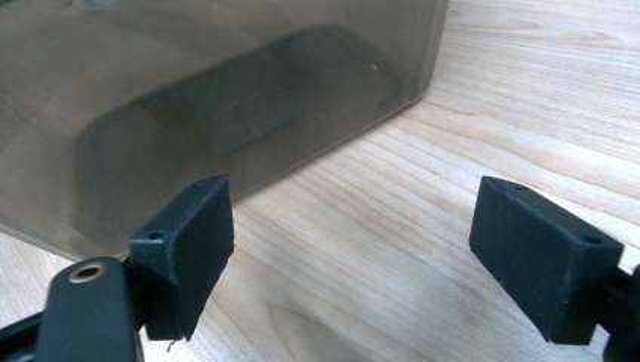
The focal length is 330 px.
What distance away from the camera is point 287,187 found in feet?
0.495

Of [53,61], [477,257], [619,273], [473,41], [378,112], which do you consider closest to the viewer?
[619,273]

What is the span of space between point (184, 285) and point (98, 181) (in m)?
0.067

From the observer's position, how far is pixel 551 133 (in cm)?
14.7

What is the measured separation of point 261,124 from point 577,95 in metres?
0.152

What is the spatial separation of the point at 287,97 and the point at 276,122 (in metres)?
0.012

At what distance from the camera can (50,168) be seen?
0.100 meters

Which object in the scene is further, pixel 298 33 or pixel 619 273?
pixel 298 33

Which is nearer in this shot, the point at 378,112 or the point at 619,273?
the point at 619,273

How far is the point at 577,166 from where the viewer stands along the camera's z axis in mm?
134

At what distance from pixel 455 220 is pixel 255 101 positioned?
8.9 centimetres

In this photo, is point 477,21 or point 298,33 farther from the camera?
point 477,21

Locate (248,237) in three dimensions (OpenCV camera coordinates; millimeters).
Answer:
(-30, 24, 137)

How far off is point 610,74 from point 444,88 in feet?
0.262

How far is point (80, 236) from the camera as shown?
0.400 feet

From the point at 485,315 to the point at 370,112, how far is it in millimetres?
98

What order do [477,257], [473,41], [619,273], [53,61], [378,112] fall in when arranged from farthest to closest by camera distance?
[473,41], [378,112], [477,257], [53,61], [619,273]

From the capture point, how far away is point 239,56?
0.354 ft

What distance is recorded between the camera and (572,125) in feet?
0.484

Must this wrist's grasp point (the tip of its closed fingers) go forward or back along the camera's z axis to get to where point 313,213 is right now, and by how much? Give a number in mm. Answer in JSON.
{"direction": "forward", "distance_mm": 27}

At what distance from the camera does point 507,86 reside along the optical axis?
17.0 cm

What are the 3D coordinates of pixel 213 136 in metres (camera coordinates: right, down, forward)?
(-0.040, -0.017, 0.123)

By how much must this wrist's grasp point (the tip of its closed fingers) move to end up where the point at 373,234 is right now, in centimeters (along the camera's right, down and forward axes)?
(1.2, 1.5, 1.7)

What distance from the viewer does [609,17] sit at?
0.636 ft

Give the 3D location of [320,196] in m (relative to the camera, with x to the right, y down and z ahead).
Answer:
(0.001, 0.007, 0.144)

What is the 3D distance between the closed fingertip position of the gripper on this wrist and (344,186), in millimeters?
34

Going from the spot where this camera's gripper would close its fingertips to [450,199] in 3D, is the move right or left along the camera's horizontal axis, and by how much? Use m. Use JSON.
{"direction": "right", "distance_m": 0.045}
